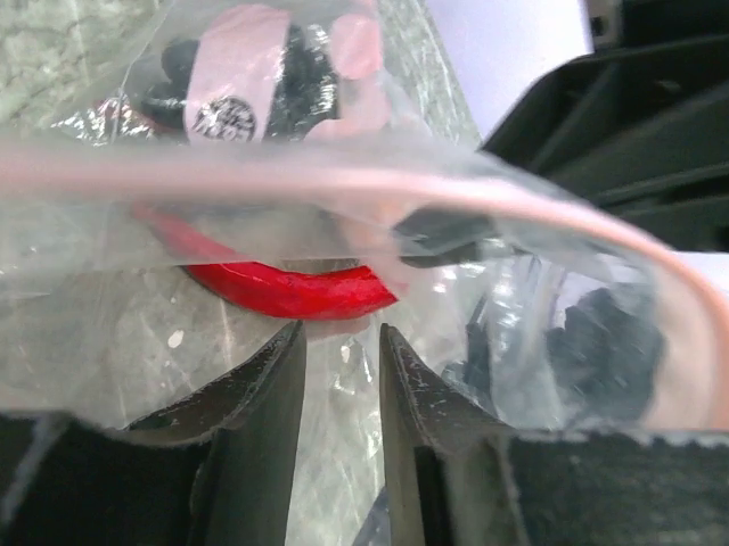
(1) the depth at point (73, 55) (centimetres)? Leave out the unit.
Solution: 18.7
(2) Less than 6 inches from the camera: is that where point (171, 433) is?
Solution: Yes.
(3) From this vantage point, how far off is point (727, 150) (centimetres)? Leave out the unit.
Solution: 10.7
